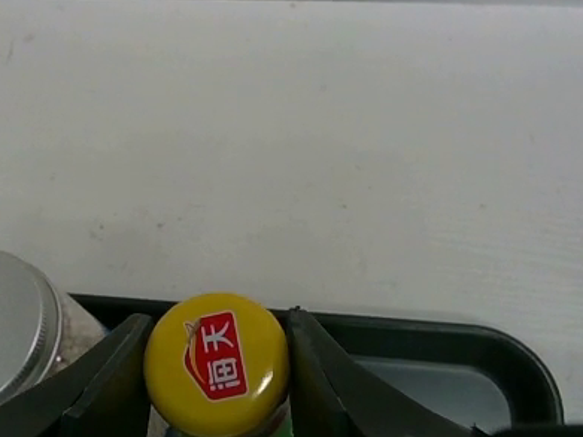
Question: What's the camera's distance to pixel (x=433, y=79)? Give it in cm. Return JSON.
Answer: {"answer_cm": 39.8}

Question: Check whether pixel (x=439, y=205) lies at a greater depth than pixel (x=21, y=276). Return JSON.
Answer: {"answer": true}

Question: Determine the distance from pixel (x=310, y=285) to pixel (x=21, y=276). Give it in cm. Return JSON.
Answer: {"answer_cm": 18.0}

Question: How far is pixel (x=392, y=407) from me, looking through this camera? Give it in cm. Return JSON.
Answer: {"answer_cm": 8.5}

Question: I want to know how far pixel (x=519, y=109) is from the camera. Give it in cm. Return JSON.
Answer: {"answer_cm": 38.0}

Question: the depth at pixel (x=422, y=64)? Give it in cm. Return JSON.
Answer: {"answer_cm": 40.6}

Question: Compute the depth of pixel (x=310, y=285) in camera coordinates. Give it in cm. Return JSON.
Answer: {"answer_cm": 33.6}

